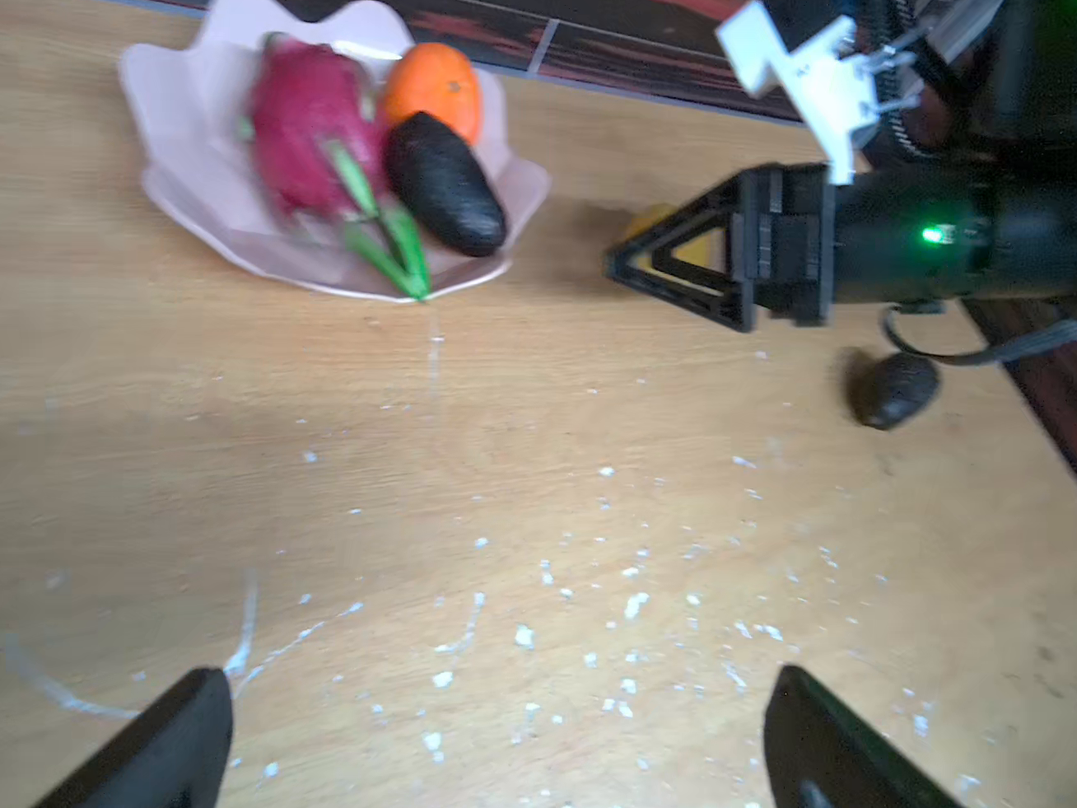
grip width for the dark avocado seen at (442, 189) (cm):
4.5
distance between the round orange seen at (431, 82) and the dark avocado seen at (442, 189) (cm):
7.6
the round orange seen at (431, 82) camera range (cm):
33.4
